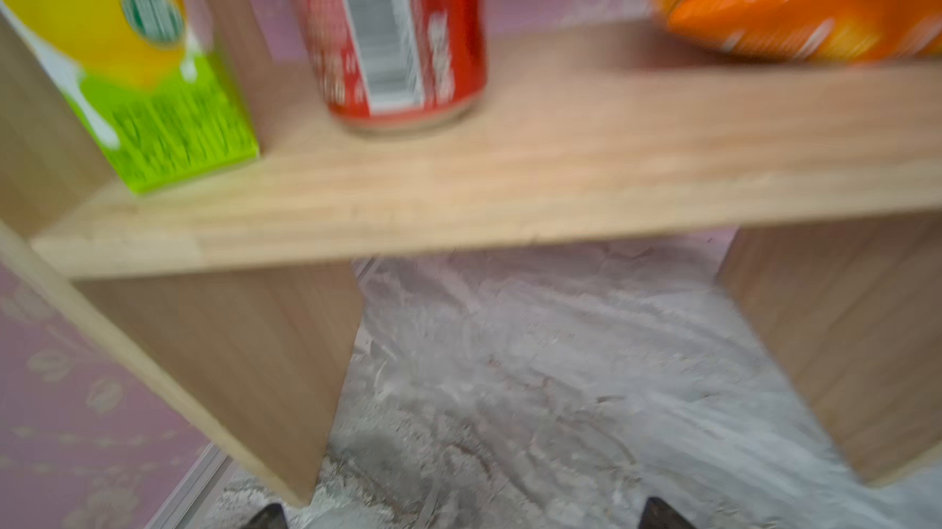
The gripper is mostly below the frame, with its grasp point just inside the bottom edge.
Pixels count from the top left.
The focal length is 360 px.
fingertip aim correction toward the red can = left: 2 cm; up: 11 cm
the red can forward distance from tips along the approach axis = 7 cm
